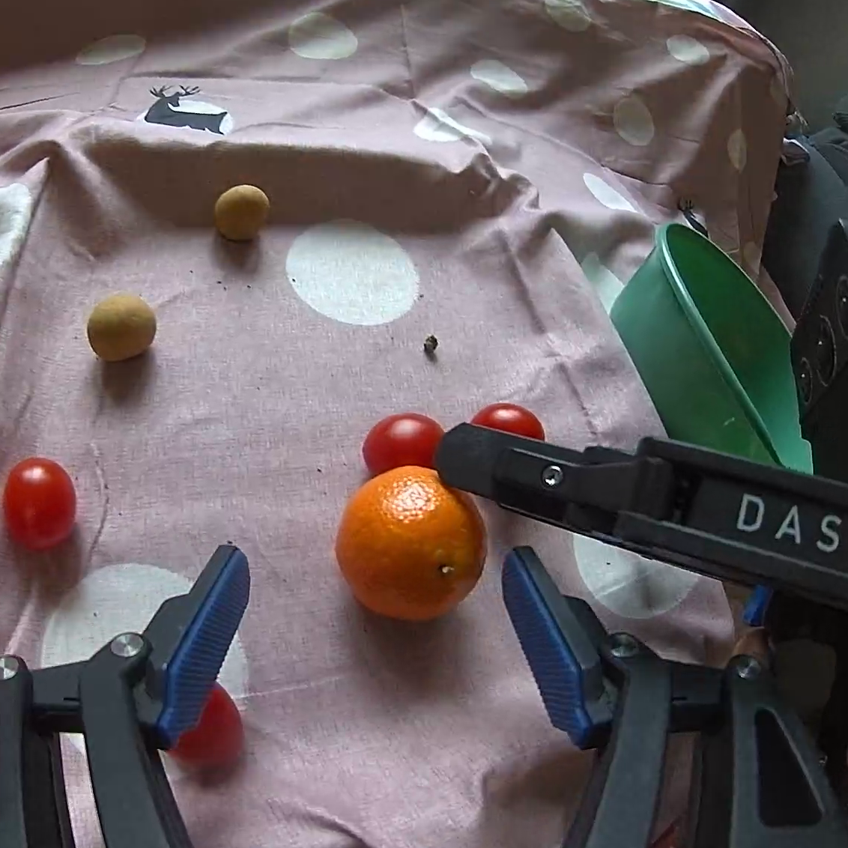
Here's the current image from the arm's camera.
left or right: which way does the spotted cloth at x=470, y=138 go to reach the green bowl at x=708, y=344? right
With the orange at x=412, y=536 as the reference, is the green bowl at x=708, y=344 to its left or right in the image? right
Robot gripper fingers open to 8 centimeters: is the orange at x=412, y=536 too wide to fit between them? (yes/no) no
